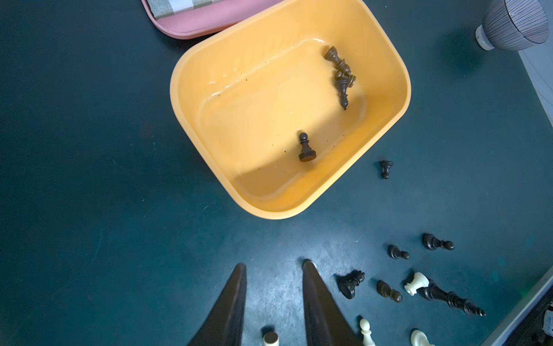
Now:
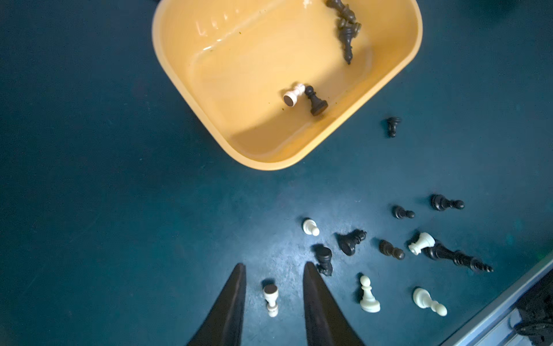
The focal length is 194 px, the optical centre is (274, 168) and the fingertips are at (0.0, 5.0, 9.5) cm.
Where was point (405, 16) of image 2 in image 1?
[396, 76]
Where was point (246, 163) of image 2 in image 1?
[250, 210]
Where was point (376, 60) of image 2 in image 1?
[370, 108]
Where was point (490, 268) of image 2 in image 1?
[482, 312]
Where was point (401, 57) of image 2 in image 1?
[394, 111]
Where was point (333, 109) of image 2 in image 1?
[332, 153]
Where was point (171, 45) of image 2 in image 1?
[185, 92]
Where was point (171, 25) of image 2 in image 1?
[189, 79]
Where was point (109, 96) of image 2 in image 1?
[116, 136]
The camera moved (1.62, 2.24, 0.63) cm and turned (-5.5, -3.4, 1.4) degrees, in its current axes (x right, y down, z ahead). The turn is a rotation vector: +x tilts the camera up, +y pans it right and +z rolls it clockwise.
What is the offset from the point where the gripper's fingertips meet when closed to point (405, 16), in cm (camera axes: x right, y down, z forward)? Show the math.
In image 1: (396, 76)
Lens distortion: small, but non-square pixels can throw off triangulation
Depth by eye: about 20.3 cm
Right of the camera: about 13.9 cm
Down from the camera: about -15.0 cm
Offset = (right, down, depth) - fingertips = (13.9, -15.0, 20.3) - (0.0, 5.0, 9.5) = (13.9, -20.0, 10.8) cm
Between the fingers? no
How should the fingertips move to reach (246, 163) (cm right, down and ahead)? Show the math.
In image 1: (250, 210)
Lens distortion: small, but non-square pixels can throw off triangulation
Depth by eye: about 15.3 cm
Right of the camera = (x - centre x) * depth / focal length = (246 - 274) * 15.3 / 194 = -2.2 cm
Down from the camera = (y - centre y) * depth / focal length = (163 - 168) * 15.3 / 194 = -0.4 cm
Offset = (right, down, depth) - fingertips = (-2.2, -0.4, 15.3) - (0.0, 5.0, 9.5) = (-2.2, -5.4, 5.8) cm
Between the fingers? no
